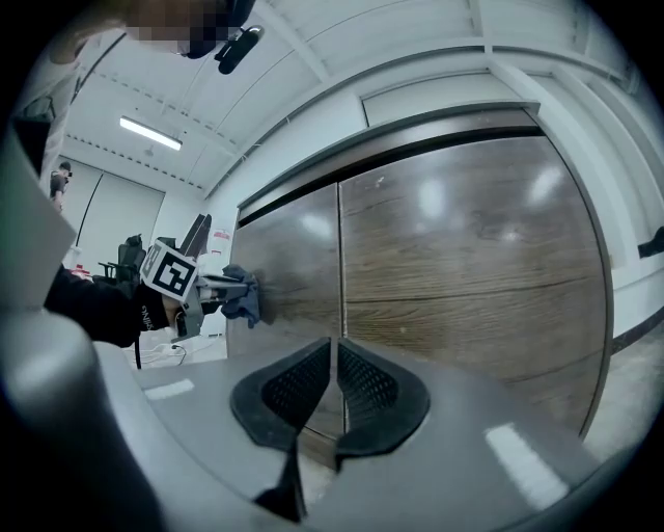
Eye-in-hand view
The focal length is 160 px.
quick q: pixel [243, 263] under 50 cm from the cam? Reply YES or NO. YES
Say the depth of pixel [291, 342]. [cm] Roughly 25.1 cm.
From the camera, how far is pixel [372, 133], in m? 0.229 m, roughly.
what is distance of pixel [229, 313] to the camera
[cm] Close to 27.7 cm.
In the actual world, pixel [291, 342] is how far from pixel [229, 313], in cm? ~14.8 cm
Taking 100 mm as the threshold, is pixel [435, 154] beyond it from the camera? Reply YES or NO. YES
